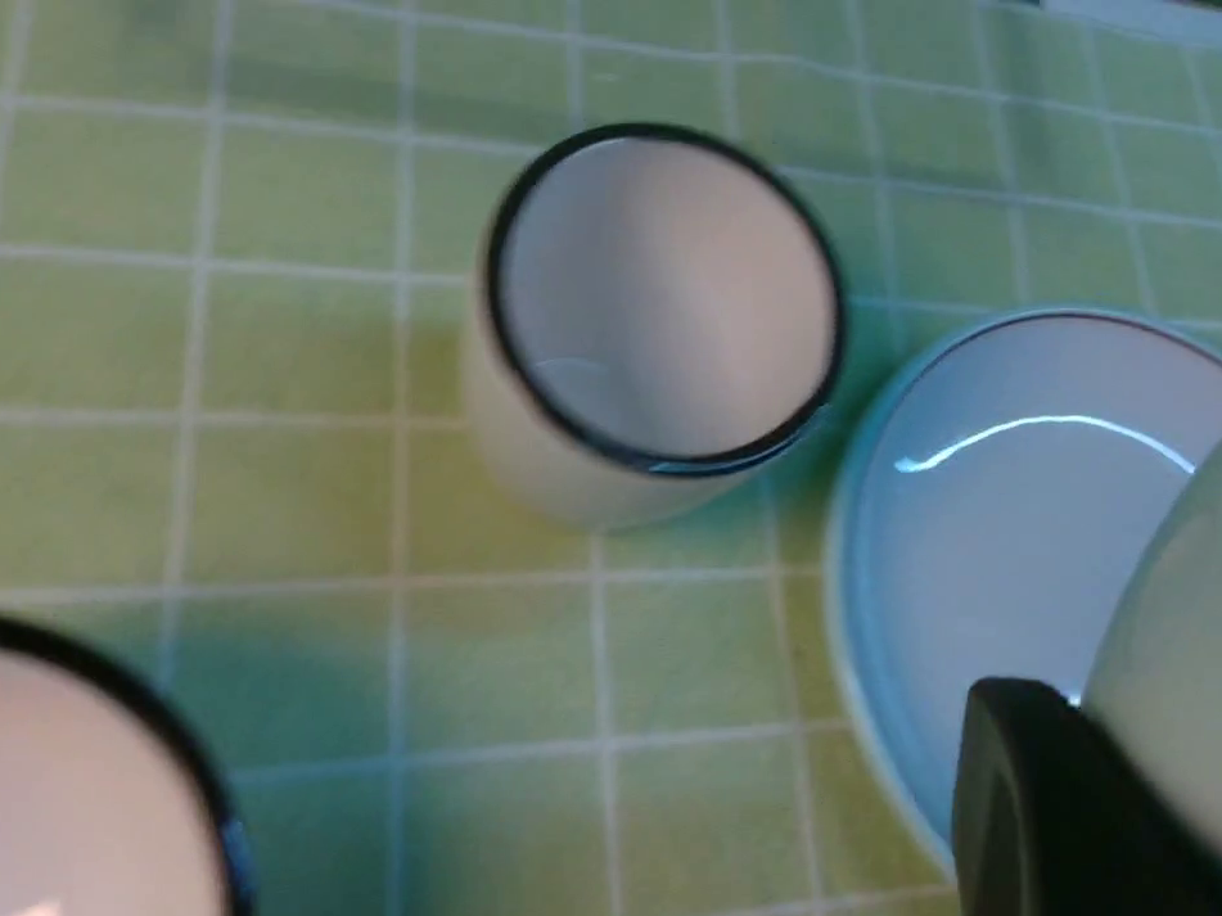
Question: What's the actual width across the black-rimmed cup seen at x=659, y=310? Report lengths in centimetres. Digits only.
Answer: 7.2

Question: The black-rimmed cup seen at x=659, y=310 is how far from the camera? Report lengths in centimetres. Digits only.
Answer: 25.7

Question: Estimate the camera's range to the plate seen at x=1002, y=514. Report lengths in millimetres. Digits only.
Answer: 315

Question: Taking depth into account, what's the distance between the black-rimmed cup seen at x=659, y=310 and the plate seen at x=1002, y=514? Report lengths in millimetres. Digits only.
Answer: 121

